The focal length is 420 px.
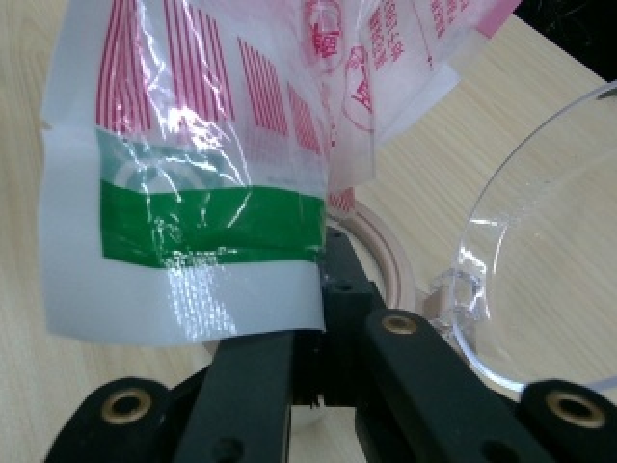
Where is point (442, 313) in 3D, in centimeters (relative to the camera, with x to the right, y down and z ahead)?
(4.2, 2.6, 13.6)

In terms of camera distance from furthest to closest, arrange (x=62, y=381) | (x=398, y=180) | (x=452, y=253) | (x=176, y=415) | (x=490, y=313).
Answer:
(x=398, y=180)
(x=452, y=253)
(x=62, y=381)
(x=490, y=313)
(x=176, y=415)

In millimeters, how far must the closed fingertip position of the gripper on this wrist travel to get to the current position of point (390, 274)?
52

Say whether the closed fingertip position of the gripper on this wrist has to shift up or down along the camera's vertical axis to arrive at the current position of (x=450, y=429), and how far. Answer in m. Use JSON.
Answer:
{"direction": "down", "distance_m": 0.018}

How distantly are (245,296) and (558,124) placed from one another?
10.2cm

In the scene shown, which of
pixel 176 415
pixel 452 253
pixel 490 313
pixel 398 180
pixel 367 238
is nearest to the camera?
pixel 176 415

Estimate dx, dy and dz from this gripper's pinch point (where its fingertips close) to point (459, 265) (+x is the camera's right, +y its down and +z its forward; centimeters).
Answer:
(5.0, 0.4, 2.8)

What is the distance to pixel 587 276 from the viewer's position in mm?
303

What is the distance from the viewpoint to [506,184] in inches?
5.40

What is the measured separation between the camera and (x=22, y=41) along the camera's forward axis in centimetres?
32.1

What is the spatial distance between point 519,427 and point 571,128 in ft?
0.320

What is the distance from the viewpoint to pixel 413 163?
1.091ft

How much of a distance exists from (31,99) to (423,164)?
11.71 inches

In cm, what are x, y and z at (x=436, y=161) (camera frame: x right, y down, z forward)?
(10.0, -5.5, 34.0)

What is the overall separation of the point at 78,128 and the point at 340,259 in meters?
0.059

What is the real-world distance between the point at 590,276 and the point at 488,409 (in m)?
0.300

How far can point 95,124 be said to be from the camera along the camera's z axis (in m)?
0.068

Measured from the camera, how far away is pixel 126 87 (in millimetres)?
69

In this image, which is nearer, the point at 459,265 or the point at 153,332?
the point at 153,332

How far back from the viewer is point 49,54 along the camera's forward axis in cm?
31.7

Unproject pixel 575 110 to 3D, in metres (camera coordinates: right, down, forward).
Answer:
(0.071, -0.032, 0.118)

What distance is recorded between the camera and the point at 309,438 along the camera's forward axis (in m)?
0.201

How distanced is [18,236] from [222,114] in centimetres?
21.5

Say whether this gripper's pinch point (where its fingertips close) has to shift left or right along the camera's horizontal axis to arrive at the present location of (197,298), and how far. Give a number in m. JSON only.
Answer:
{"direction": "left", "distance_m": 0.017}

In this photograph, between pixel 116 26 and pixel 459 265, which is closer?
pixel 116 26

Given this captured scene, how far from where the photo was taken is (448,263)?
0.926ft

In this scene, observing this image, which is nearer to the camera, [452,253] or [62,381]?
[62,381]
